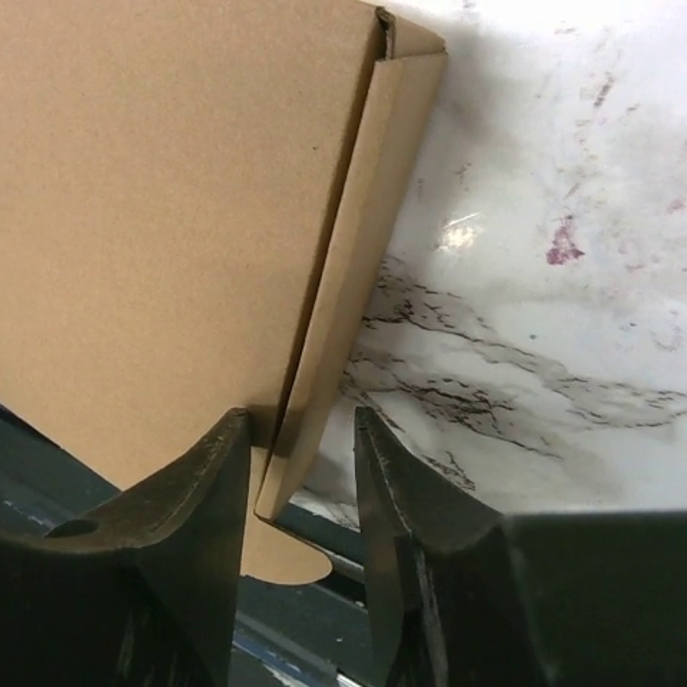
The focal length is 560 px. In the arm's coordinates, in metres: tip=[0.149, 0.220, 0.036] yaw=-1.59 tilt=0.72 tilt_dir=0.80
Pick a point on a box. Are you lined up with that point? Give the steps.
Box: pixel (136, 199)
Where the gripper would land if lowered vertically: (302, 420)
Error right in the image ≈ -0.042 m
Error up in the image ≈ 0.056 m
Image right, in the arm's axes = (cos(yaw), sin(yaw)) = (cos(-1.59), sin(-1.59)) = (-0.019, -1.000)
Image up, in the arm's axes = (-sin(yaw), cos(yaw)) = (1.000, -0.019)
Move = error right × image right + error up × image up = -0.042 × (-0.019, -1.000) + 0.056 × (1.000, -0.019) = (0.057, 0.041) m
Target = tip + move = (0.149, 0.220) + (0.057, 0.041) = (0.206, 0.261) m
Distance to move = √(0.057² + 0.041²) = 0.070 m
Lined up (within 0.02 m)? 0.070 ≥ 0.02, so no
